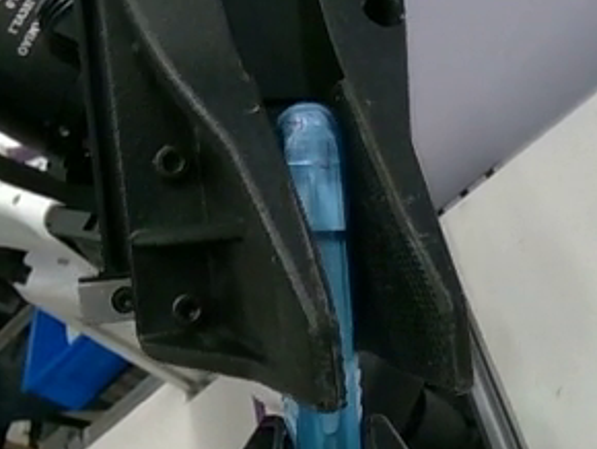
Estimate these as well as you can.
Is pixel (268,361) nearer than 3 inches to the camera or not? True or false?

False

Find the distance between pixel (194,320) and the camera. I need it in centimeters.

14.8

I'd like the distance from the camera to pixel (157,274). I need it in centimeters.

15.0

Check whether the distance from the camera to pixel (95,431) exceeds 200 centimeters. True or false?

False

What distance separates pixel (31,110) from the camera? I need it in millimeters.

255

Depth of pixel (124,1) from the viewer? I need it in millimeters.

140

